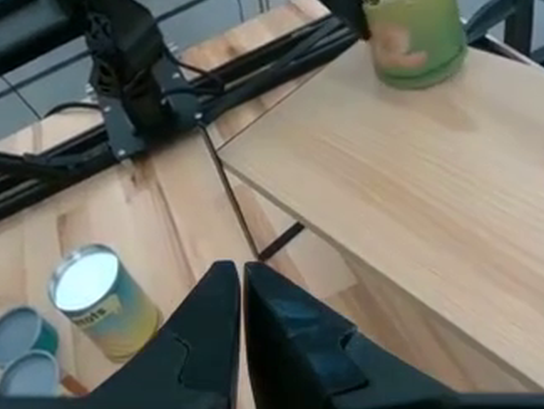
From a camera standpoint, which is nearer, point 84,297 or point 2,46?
point 84,297

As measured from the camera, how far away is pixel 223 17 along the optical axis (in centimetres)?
242.0

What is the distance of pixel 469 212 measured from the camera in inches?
13.52

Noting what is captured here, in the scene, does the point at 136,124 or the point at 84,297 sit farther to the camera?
the point at 136,124

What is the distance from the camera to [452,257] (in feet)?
1.07

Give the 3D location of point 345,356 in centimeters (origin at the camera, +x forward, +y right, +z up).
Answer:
(7.0, 0.9, -1.9)

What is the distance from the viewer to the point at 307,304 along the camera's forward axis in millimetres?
86

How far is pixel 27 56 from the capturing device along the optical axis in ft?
2.88

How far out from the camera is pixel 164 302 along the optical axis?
0.53 metres

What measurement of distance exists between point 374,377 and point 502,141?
13.45 inches

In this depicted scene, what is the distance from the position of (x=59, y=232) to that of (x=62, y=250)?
31 millimetres

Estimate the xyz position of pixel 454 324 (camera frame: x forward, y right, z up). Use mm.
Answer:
(302, 93, -62)

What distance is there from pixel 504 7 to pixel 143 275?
1.632ft

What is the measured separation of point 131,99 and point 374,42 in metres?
0.34

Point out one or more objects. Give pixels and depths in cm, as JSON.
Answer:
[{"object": "tall can", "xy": [410, 5], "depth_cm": 37.3}]

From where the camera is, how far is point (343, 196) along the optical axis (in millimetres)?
372

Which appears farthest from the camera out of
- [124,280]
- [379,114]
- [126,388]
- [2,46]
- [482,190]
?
[2,46]

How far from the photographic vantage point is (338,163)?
15.47 inches
